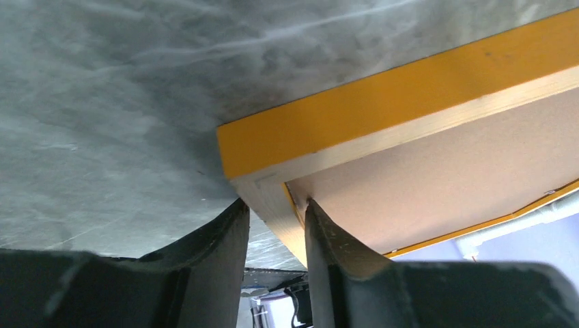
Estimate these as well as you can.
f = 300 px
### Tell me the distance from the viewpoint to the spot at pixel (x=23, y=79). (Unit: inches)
2.4 in

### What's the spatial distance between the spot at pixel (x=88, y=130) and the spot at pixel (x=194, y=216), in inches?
3.2 in

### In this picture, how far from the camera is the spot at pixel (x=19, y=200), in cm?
10.0 cm

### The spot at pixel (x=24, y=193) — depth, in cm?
9.7 cm

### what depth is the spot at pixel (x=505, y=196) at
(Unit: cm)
28.1 cm

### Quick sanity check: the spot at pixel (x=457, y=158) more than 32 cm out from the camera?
no

